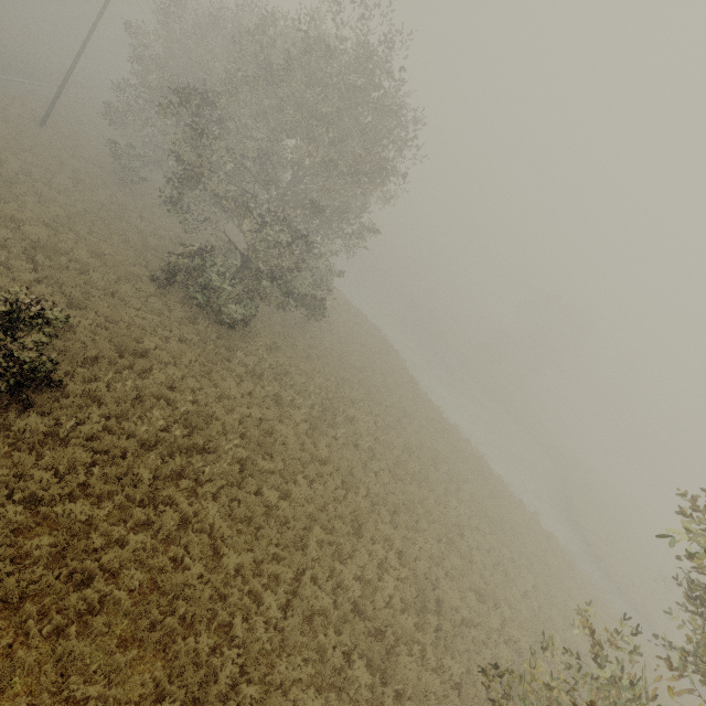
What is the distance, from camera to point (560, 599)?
16719 millimetres

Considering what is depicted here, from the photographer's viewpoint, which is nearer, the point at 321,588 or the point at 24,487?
the point at 24,487

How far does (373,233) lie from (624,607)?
2781 centimetres

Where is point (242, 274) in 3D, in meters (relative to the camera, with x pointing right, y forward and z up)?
(-5.59, 17.80, 3.98)

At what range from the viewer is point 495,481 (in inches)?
944

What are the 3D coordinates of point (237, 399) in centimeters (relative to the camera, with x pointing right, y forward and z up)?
(-471, 1442, -192)

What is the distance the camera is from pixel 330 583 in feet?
33.3

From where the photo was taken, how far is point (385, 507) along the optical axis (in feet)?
48.4

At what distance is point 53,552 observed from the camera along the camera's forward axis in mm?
7102

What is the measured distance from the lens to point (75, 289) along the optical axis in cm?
1380

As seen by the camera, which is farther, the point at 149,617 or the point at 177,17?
the point at 177,17

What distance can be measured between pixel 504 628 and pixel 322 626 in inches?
335

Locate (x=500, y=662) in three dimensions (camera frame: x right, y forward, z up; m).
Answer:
(4.86, 11.66, -10.22)

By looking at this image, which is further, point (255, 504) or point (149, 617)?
point (255, 504)

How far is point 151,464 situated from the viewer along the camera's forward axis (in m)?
9.68

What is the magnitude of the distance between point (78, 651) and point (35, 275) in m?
12.2

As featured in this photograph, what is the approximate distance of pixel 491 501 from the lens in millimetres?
21172

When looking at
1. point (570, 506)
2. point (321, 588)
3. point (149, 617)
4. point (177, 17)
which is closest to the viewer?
point (149, 617)

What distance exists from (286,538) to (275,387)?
292 inches

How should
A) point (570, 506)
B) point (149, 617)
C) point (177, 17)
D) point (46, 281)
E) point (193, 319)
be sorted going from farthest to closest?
point (570, 506), point (177, 17), point (193, 319), point (46, 281), point (149, 617)

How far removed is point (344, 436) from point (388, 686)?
9473 mm
